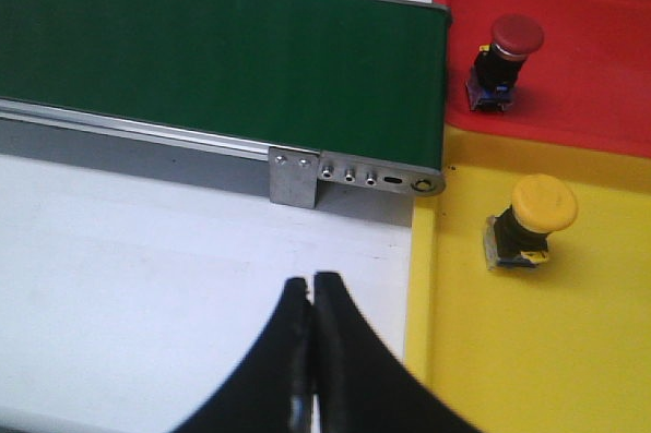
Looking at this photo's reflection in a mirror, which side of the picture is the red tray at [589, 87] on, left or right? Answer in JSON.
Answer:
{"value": "left"}
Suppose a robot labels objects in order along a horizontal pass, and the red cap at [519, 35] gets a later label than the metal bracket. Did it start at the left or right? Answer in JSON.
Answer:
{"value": "left"}
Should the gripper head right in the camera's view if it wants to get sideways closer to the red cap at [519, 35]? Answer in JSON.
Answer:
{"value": "yes"}
